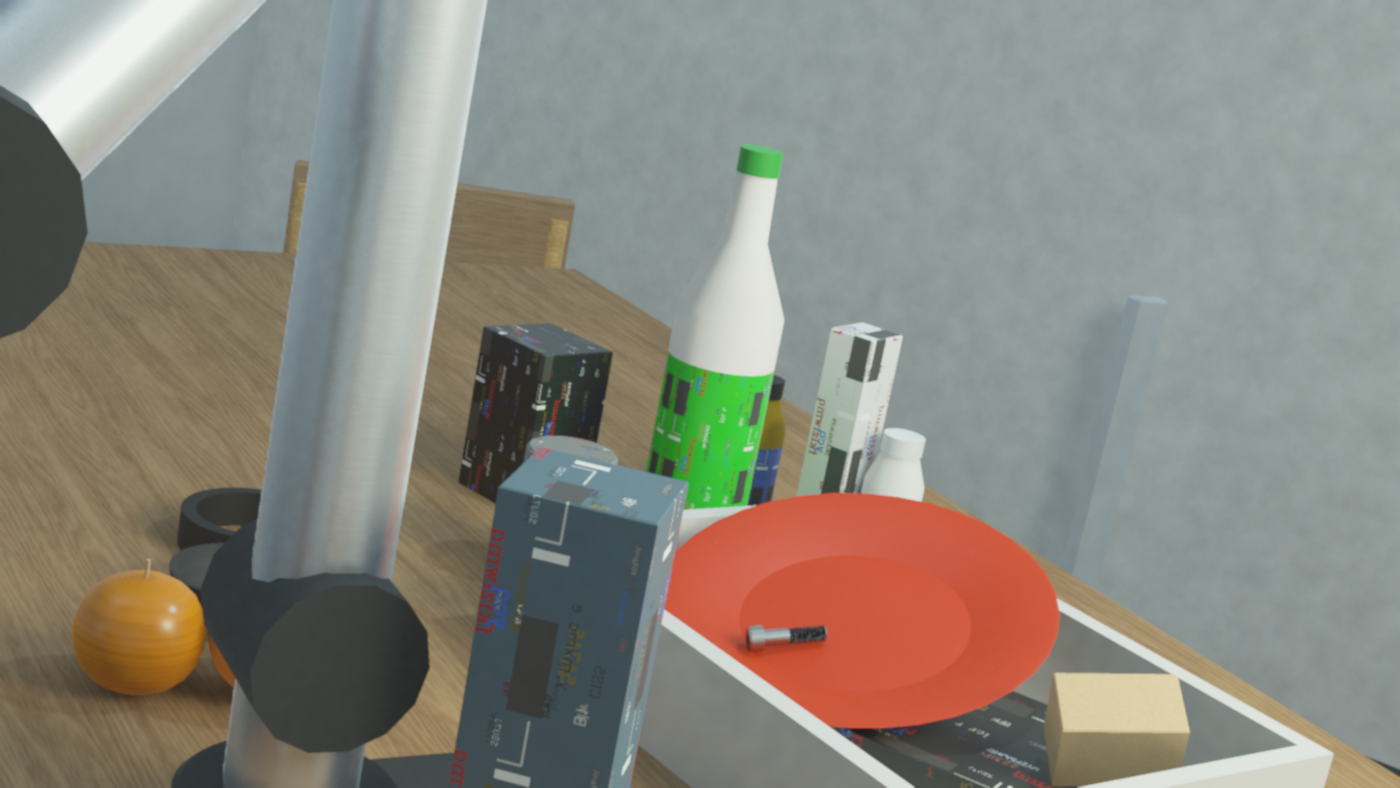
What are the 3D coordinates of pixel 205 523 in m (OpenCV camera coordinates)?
(-0.316, 0.083, 1.309)

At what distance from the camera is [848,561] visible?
1.303m

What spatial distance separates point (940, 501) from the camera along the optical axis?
172.8 centimetres

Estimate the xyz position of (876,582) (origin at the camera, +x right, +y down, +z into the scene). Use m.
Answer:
(0.110, 0.118, 1.282)

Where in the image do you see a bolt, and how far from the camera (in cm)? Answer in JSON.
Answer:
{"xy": [782, 636], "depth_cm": 121.7}

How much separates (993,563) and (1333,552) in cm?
273.6

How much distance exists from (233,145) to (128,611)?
428.0 centimetres

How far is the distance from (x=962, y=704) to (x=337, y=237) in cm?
47.6

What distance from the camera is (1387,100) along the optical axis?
366.6 cm

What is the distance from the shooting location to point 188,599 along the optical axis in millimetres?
1108

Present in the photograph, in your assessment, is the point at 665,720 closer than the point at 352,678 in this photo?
No

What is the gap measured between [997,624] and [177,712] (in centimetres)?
48.0

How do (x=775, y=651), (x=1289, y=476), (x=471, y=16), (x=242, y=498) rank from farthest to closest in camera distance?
1. (x=1289, y=476)
2. (x=242, y=498)
3. (x=775, y=651)
4. (x=471, y=16)

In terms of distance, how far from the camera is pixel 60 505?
1.357 metres

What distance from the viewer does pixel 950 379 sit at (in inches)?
165.91

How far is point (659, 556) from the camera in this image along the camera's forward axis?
90.5cm

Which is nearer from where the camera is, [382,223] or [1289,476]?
[382,223]

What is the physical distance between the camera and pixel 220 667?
111.3 cm
